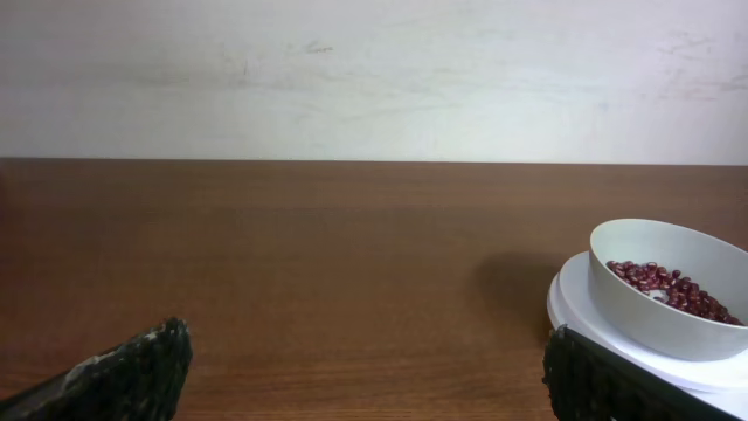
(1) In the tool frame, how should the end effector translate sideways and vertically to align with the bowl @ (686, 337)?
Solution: It's 7.9 inches to the right and 4.2 inches down in the gripper's frame.
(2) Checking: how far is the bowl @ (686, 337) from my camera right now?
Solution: About 9.4 inches from the camera.
